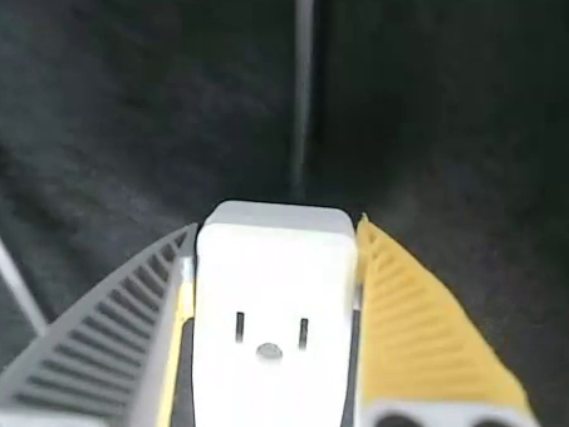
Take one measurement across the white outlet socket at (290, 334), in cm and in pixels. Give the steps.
True span ~ 3.1 cm
Edge pixels: (193, 330), (350, 338)
Span in the image = sqrt((350 - 193)**2 + (338 - 330)**2) = 157 px
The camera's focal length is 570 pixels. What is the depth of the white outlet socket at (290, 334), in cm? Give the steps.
Distance = focal length * true span / span in the image = 570 * 3.1 / 157 = 11.3 cm
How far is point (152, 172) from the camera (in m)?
0.124
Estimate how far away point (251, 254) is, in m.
0.107
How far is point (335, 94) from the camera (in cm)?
11.6
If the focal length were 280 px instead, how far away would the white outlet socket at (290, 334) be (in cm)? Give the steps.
Distance = focal length * true span / span in the image = 280 * 3.1 / 157 = 5.5 cm
